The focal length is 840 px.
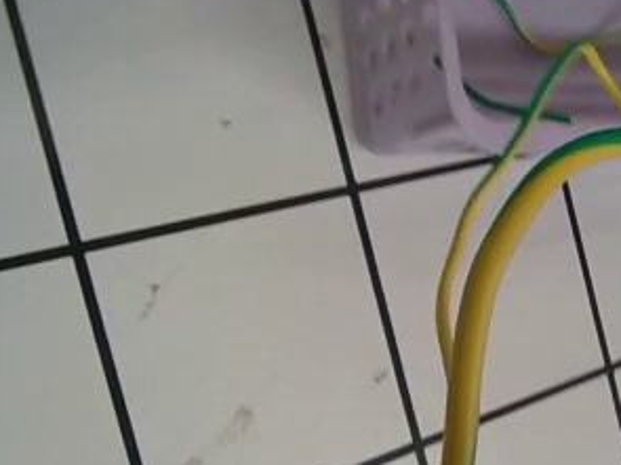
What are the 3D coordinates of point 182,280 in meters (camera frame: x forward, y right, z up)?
(0.286, -0.042, -0.016)

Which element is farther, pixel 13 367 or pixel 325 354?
pixel 325 354

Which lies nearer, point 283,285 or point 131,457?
point 131,457

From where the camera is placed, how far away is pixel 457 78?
239 millimetres

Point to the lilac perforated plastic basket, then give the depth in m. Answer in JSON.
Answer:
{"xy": [390, 24], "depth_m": 0.280}

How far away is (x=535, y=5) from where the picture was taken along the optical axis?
0.354m

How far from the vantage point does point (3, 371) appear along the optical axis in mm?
263

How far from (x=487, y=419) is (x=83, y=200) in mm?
171

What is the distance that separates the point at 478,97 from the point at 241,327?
135mm

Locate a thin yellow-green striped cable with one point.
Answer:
(483,278)

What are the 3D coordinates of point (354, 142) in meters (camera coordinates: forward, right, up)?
(0.316, 0.017, 0.034)

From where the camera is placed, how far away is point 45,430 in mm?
265

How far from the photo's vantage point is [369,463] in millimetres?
302

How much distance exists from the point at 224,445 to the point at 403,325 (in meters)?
0.080

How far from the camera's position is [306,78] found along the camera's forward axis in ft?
1.023

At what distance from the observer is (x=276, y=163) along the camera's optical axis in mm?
304

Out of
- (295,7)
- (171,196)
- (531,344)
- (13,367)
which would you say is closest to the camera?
(13,367)

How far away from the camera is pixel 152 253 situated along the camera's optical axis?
11.16 inches
